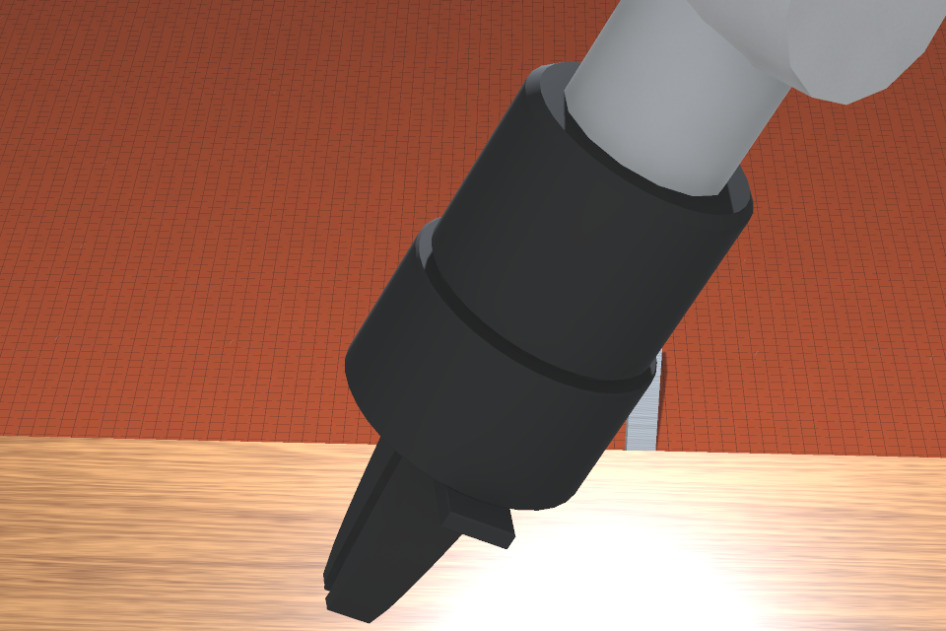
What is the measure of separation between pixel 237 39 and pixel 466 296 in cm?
299.3

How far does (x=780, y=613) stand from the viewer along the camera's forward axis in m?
1.410

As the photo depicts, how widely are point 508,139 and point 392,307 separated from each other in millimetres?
63

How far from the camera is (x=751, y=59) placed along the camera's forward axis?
0.695 m

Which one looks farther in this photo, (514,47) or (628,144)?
(514,47)

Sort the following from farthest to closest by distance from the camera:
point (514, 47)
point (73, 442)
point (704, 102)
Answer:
point (514, 47) > point (73, 442) > point (704, 102)

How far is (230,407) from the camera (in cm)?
294.2

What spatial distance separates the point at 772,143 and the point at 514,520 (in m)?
2.051

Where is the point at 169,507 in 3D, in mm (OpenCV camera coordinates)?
(-170, 108, 1480)

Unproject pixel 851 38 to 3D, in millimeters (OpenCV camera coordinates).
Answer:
(99, -72, 686)

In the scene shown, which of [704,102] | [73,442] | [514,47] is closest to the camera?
[704,102]

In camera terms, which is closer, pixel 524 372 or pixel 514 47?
pixel 524 372

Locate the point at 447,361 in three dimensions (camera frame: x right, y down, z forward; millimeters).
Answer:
(-7, 13, 739)

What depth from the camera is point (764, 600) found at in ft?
4.654

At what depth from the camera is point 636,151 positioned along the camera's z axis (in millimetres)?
713

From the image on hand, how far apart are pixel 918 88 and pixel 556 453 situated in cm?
292.7

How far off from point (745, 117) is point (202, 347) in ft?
7.758

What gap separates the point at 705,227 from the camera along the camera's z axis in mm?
718

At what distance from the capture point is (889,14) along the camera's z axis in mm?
692

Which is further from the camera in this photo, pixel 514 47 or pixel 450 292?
pixel 514 47

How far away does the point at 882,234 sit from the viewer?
327.5 centimetres

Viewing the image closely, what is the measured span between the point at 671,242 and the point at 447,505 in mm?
101

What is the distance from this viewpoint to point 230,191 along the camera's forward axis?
3338 millimetres
